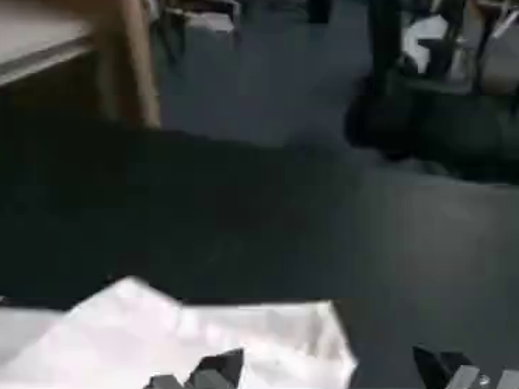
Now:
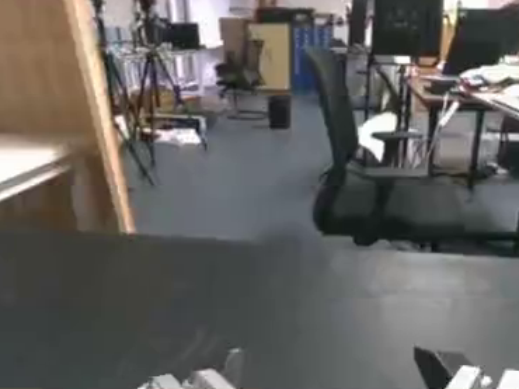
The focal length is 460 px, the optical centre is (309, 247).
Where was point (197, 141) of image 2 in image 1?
[229, 29]
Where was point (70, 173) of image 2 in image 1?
[95, 53]
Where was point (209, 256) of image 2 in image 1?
[232, 160]
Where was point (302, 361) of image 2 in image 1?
[316, 282]
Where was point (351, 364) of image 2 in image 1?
[365, 290]
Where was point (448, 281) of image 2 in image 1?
[477, 215]
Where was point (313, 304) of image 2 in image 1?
[334, 223]
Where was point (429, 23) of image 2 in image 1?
out of view
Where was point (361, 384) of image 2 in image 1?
[373, 312]
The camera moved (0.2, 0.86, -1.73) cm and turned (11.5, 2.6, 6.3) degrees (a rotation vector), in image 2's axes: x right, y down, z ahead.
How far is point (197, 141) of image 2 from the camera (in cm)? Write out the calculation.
Match in image 1: (229, 29)
Lens distortion: small
Without the rotation = (229, 29) rotated by (-11.5, -2.6, -6.3) degrees = (196, 142)
Shift in x = 196 − 197 = -1 px, too small to triangulate
Depth ≈ 452.6 cm
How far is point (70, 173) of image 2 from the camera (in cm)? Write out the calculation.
Match in image 1: (95, 53)
Lens distortion: small
Without the rotation = (95, 53) rotated by (-11.5, -2.6, -6.3) degrees = (67, 176)
Shift in x = 67 − 70 = -3 px, too small to triangulate
Depth ≈ 122.0 cm
